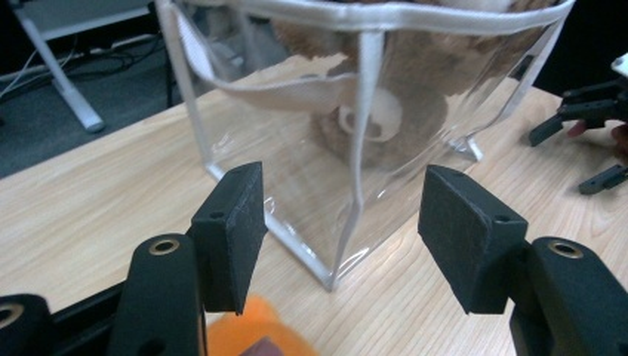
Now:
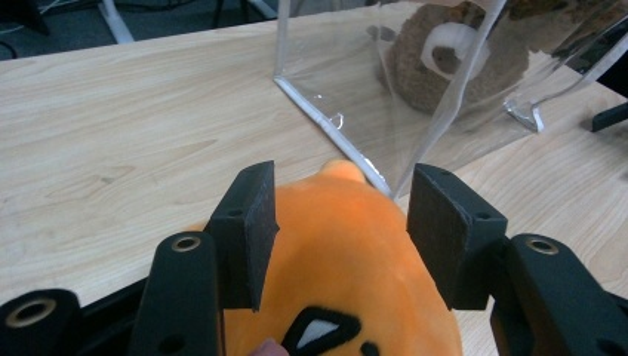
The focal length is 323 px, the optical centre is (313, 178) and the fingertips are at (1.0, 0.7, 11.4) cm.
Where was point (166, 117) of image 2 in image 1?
[94, 241]
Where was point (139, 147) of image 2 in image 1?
[67, 284]
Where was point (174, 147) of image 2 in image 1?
[103, 275]
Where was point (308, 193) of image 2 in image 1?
out of view
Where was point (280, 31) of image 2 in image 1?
[192, 115]
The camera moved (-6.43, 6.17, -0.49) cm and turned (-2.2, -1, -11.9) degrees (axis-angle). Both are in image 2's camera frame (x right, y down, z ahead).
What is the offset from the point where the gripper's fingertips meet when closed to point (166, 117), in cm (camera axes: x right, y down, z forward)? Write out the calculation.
Same point in image 1: (94, 241)
Lens distortion: small
Corrected for the turn = (94, 241) rotated by (2.2, 1, 11.9) degrees = (96, 183)
Shift in x = 96 − 166 = -70 px
Pixels from centre = 96 − 313 = -217 px
Depth = (focal length × move right − pixels from centre × move ahead) ÷ shift = (323 × (-6.43) − (-217) × (-0.49)) ÷ (-70) = (-2076.89 − 106.33) ÷ (-70) = -2183.22 ÷ (-70) = 31.2 cm
Right of the camera ≈ -14.4 cm
Down from the camera ≈ -5.9 cm
Offset = (right, down, depth) − fingertips = (-14.4, -5.9, 31.2) − (1.0, 0.7, 11.4) = (-15.4, -6.6, 19.8) cm
Would closing now pinch that exact spot? no
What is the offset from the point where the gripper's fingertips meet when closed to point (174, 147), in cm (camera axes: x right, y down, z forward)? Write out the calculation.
Same point in image 1: (103, 275)
Lens distortion: small
Corrected for the turn = (103, 275) rotated by (2.2, 1, 11.9) degrees = (99, 217)
Shift in x = 99 − 174 = -75 px
Pixels from centre = 99 − 313 = -214 px
Depth = (focal length × move right − pixels from centre × move ahead) ÷ shift = (323 × (-6.43) − (-214) × (-0.49)) ÷ (-75) = (-2076.89 − 104.86) ÷ (-75) = -2181.75 ÷ (-75) = 29.1 cm
Right of the camera ≈ -12.7 cm
Down from the camera ≈ -2.8 cm
Offset = (right, down, depth) − fingertips = (-12.7, -2.8, 29.1) − (1.0, 0.7, 11.4) = (-13.7, -3.5, 17.7) cm
Would closing now pinch that exact spot? no
